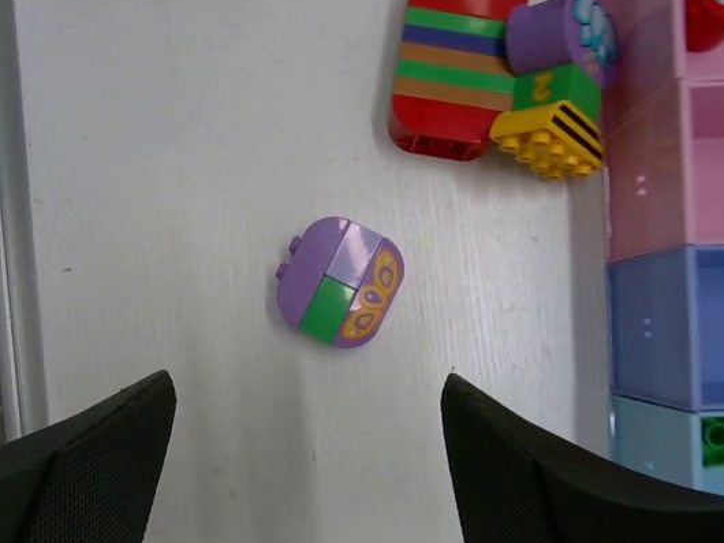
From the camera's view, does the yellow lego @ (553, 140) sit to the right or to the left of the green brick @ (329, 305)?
Right

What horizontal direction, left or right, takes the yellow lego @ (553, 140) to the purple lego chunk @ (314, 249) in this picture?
Left

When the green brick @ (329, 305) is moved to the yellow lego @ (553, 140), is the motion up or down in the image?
Up

